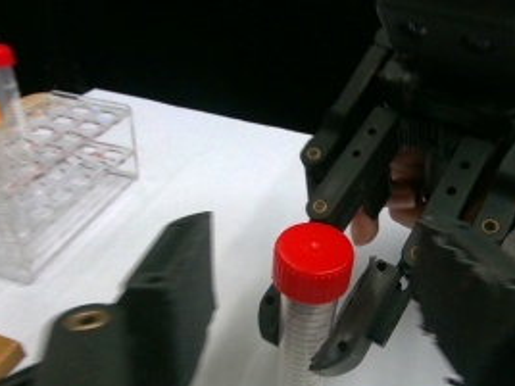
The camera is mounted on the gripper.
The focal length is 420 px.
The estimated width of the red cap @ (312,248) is 2.0cm.
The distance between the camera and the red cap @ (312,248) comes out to 10.8cm.
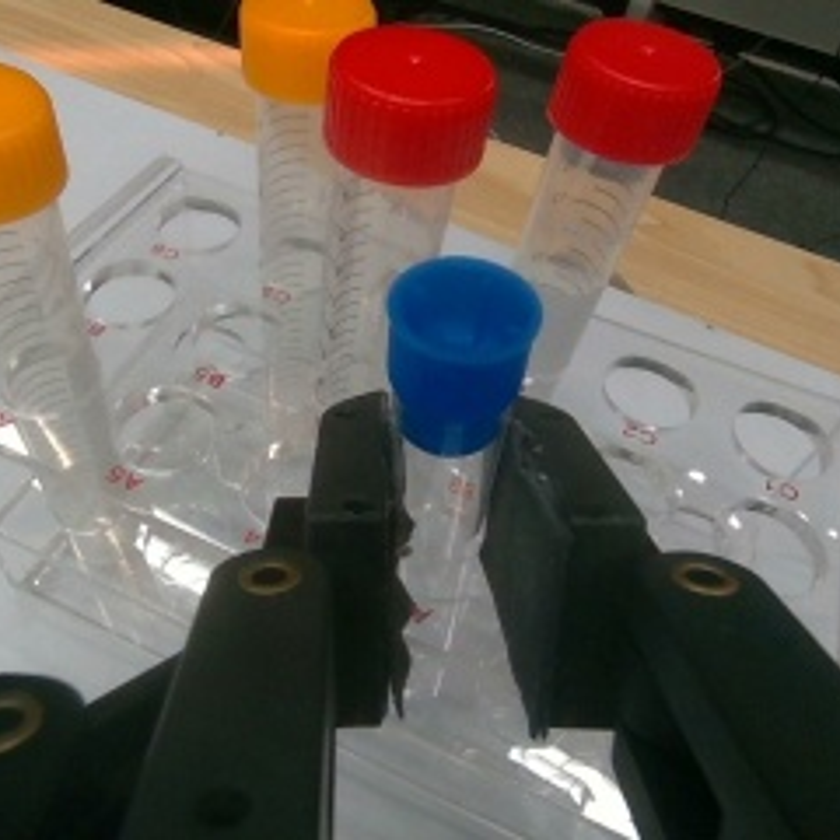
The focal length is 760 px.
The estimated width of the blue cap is 1.2cm.
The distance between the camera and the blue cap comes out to 6.8cm.
